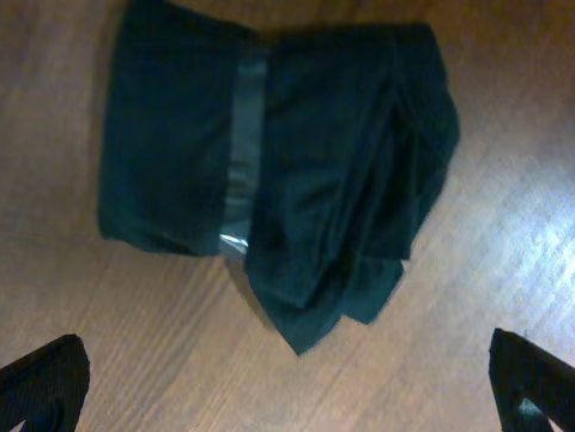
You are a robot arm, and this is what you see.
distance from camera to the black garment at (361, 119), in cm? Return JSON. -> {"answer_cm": 17.0}
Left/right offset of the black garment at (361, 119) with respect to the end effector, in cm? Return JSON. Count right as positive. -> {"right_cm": 3.8}
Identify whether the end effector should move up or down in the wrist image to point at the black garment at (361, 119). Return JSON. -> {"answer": "up"}
